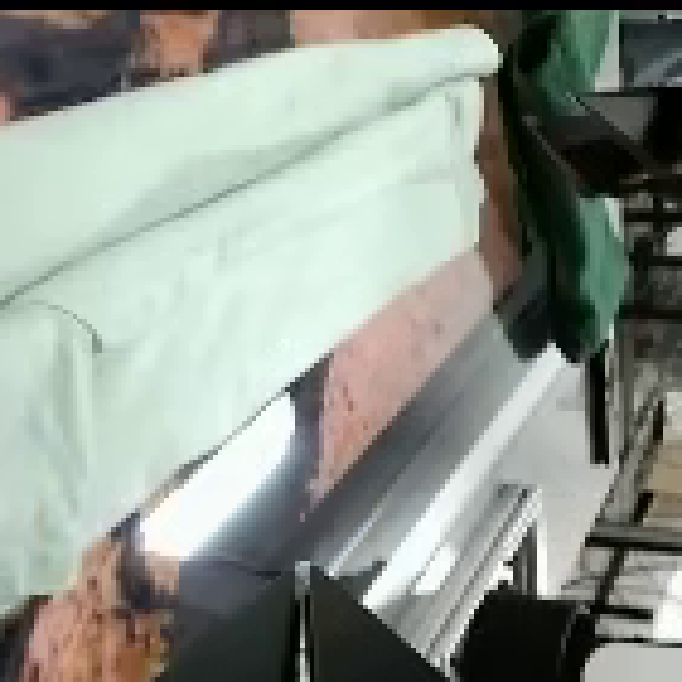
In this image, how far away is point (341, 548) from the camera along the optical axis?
2.408ft

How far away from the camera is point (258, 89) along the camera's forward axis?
0.541 meters

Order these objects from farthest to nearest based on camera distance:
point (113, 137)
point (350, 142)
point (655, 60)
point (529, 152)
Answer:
point (655, 60)
point (529, 152)
point (350, 142)
point (113, 137)

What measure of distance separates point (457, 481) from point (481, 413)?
3.55 inches

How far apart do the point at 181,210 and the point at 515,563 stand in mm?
594

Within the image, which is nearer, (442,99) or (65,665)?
(65,665)

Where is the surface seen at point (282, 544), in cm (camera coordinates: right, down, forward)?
(-3.4, 12.0, 67.9)

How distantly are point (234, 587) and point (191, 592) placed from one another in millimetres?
44

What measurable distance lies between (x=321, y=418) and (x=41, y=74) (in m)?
0.309

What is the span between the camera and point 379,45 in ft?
2.135

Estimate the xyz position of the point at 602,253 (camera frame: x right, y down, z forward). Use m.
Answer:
(0.226, -0.075, 1.025)

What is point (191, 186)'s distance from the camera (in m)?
0.492

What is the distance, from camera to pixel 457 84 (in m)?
0.738

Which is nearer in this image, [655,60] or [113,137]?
[113,137]

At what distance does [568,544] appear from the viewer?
47.29 inches

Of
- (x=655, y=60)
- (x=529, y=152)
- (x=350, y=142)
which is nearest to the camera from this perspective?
(x=350, y=142)

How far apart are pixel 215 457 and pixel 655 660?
0.386 meters

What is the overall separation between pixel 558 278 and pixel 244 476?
0.445 metres

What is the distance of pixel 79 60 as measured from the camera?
48.7cm

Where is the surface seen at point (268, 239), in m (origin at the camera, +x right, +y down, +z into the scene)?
(-0.034, -0.048, 0.553)

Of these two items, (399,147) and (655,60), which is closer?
(399,147)

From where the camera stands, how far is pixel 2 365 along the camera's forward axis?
1.214 feet

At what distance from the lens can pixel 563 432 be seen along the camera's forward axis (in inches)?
45.28
